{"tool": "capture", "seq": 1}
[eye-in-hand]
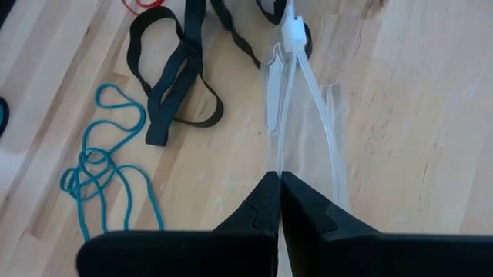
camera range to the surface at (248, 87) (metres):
0.225
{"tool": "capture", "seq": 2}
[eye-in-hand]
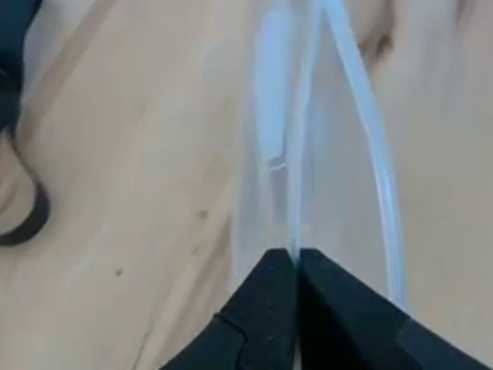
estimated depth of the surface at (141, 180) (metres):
0.233
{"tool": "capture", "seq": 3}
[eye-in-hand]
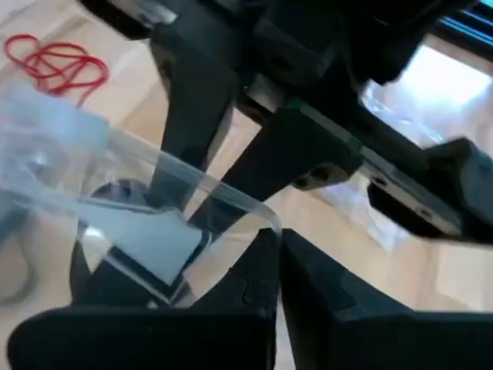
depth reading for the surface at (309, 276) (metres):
0.072
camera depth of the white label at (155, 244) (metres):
0.105
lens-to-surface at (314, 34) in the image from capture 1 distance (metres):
0.221
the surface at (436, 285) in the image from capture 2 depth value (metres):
0.218
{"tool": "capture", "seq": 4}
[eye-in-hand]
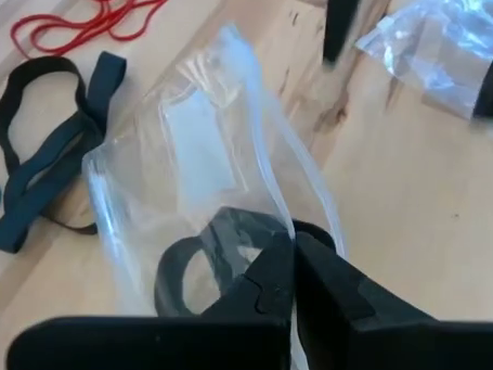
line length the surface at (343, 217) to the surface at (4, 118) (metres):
0.246
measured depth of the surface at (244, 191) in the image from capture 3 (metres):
0.107
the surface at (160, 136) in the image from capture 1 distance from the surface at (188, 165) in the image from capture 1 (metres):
0.035
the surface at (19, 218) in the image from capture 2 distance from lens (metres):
0.227
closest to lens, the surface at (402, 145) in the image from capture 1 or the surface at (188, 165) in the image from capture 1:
surface at (402, 145) in the image from capture 1
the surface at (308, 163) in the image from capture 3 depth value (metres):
0.103
